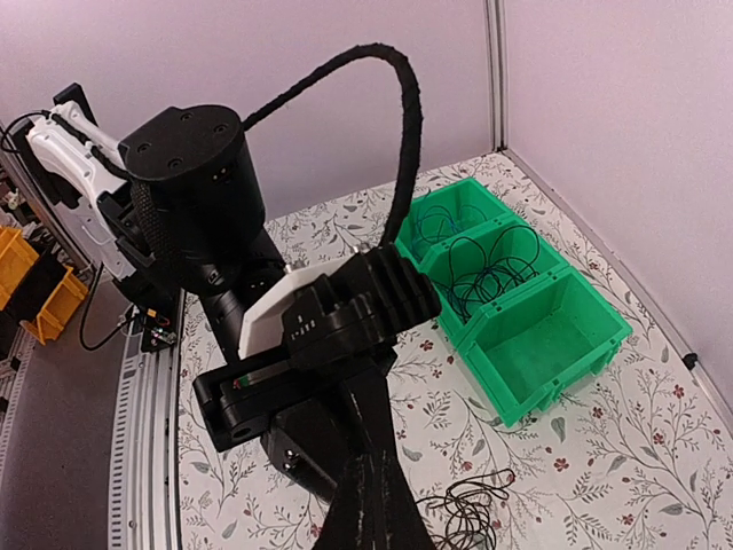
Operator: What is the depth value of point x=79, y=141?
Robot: Point x=79, y=141 sits about 267 mm away.
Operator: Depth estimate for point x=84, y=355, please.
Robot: Point x=84, y=355 sits about 625 mm away.
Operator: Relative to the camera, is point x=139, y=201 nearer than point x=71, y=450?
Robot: Yes
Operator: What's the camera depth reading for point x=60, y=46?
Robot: I'd estimate 471 mm.
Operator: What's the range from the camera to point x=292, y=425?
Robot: The camera is 147 mm from point x=292, y=425.
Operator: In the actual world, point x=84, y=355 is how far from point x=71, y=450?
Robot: I get 208 mm.
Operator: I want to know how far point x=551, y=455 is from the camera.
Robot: Depth: 380 mm.
